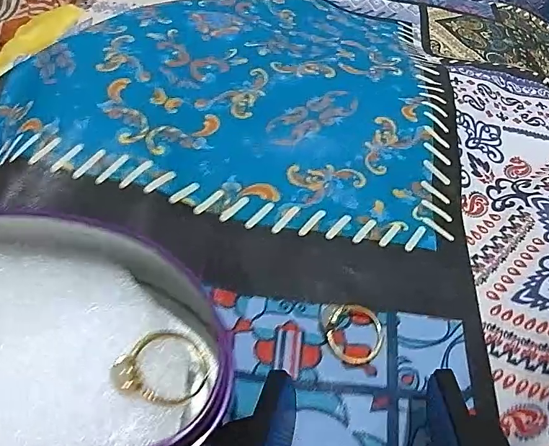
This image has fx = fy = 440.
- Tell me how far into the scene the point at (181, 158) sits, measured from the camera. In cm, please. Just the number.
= 17.3
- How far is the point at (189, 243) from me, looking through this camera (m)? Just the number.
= 0.153
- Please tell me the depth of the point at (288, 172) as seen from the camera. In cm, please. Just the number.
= 18.0
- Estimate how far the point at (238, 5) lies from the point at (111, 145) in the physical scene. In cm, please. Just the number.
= 15.7
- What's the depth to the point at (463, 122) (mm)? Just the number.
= 206
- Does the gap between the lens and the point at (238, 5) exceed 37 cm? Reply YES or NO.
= NO.
